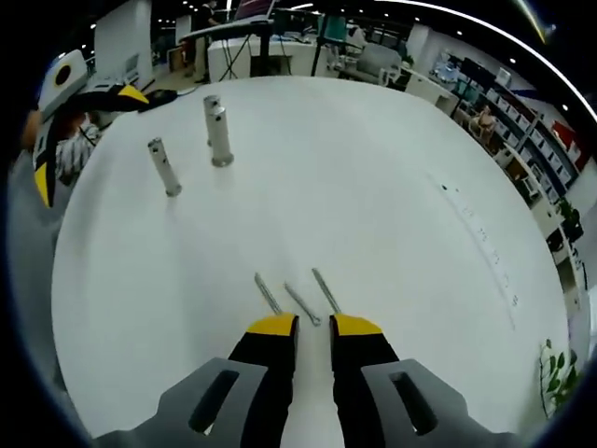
Which is nearer to the camera, would you say: point column 151, row 145 or point column 420, row 227?
point column 151, row 145
Can you tell how far point column 174, row 258 is from the camera?
around 137 millimeters
Is point column 256, row 111 nearer to the point the photo was taken from than point column 387, row 177?
no
Would you say point column 216, row 170 or point column 175, row 125 is farther from the camera?
point column 175, row 125
For the log: distance between point column 151, row 145 and point column 256, row 111?
around 218 millimeters
Distance from point column 175, row 125 to point column 420, row 227?
around 386 millimeters
In three-dimensional space, how far apart are point column 387, row 177 and point column 174, row 258?
around 251 millimeters
